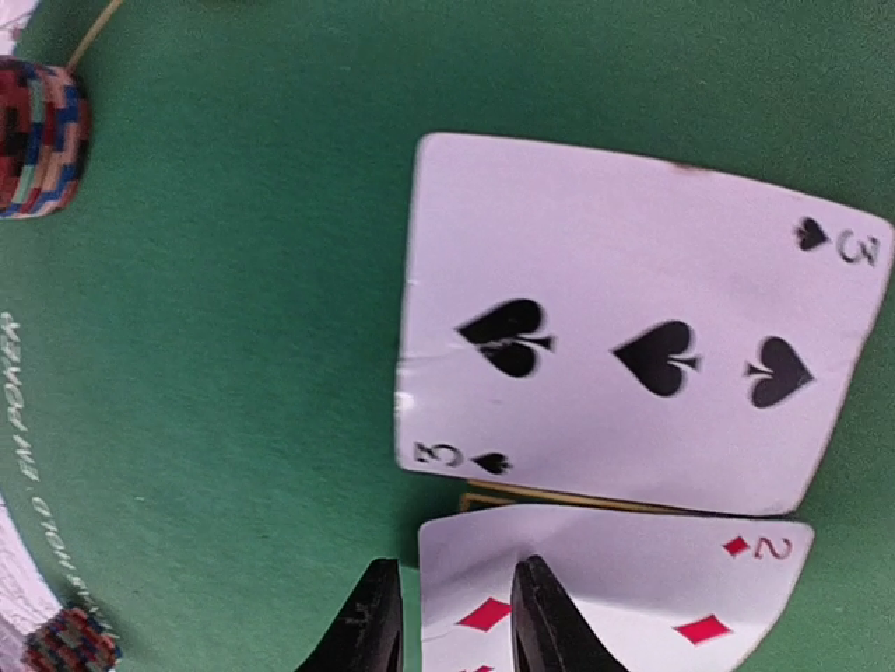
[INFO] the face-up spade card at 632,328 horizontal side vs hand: Right.
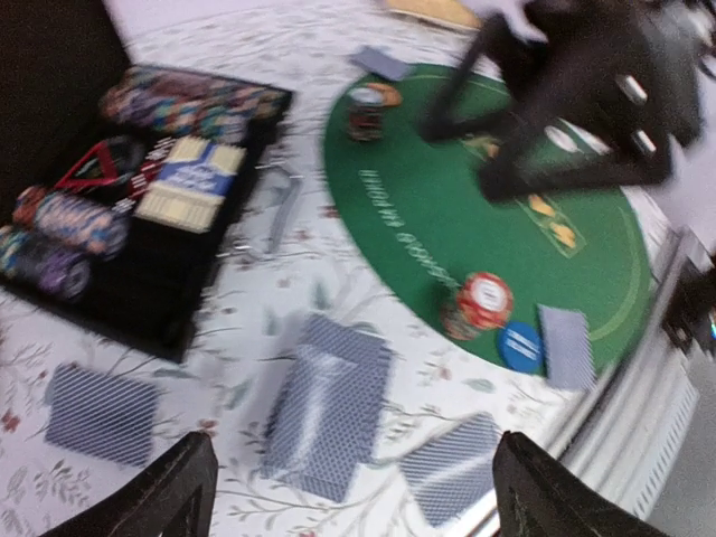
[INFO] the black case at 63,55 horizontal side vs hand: Left.
